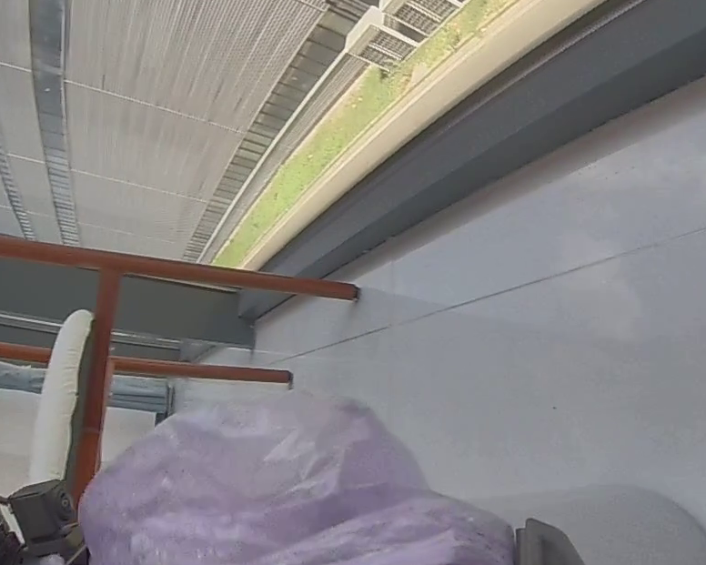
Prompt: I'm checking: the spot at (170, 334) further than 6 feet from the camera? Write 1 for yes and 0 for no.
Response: 0

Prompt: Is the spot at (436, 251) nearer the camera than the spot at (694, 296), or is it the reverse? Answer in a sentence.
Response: Looking at the spot at (436, 251) and the spot at (694, 296), the camera sits closer to the spot at (694, 296).

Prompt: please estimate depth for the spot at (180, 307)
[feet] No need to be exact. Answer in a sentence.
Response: The range from the camera to the spot at (180, 307) is 4 feet.

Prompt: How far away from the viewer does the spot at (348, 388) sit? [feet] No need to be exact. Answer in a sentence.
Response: The distance from the camera to the spot at (348, 388) comes out to 3 feet.

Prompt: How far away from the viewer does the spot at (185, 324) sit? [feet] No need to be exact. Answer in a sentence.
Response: Measured from the camera, the spot at (185, 324) is 4 feet away.

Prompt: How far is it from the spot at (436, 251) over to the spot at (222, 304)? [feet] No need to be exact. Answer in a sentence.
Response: The spot at (436, 251) and the spot at (222, 304) are 3 feet apart.

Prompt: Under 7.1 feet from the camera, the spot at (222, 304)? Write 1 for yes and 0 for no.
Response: 1

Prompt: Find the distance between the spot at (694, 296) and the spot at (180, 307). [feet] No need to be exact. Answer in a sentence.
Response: As the crow flies, the spot at (694, 296) to the spot at (180, 307) is 4 feet.

